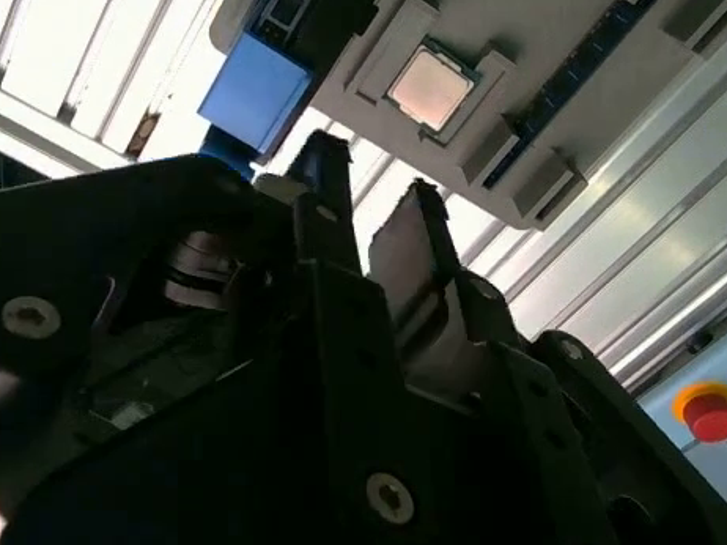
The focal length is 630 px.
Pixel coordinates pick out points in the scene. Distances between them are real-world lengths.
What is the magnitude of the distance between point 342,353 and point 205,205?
0.126 ft

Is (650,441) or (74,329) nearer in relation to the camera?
(74,329)

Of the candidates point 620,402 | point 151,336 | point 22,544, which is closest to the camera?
point 22,544

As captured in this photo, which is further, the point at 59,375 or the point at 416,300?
the point at 416,300

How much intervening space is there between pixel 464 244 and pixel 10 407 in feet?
1.093

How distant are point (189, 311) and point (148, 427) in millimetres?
35

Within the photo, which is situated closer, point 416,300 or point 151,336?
point 151,336

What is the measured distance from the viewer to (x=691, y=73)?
1.058 feet

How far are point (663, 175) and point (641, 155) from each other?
0.064ft

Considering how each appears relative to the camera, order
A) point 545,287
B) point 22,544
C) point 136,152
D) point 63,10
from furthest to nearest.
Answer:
1. point 545,287
2. point 136,152
3. point 63,10
4. point 22,544

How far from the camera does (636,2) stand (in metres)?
0.275

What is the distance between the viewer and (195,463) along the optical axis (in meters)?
0.067

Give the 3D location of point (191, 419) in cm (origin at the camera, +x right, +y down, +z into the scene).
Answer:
(-2.0, 1.7, 7.1)

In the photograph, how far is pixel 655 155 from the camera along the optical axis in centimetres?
34.9

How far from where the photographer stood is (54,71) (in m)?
0.312

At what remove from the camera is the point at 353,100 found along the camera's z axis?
0.307m

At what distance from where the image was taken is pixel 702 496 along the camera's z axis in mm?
99

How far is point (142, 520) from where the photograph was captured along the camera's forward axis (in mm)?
59

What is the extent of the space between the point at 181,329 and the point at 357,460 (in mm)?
42

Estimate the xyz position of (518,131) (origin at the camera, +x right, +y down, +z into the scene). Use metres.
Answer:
(0.078, -0.071, 0.315)

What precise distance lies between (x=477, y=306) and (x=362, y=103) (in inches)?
8.33

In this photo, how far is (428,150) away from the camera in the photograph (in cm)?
33.1

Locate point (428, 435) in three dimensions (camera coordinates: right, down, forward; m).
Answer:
(0.009, 0.022, 0.087)
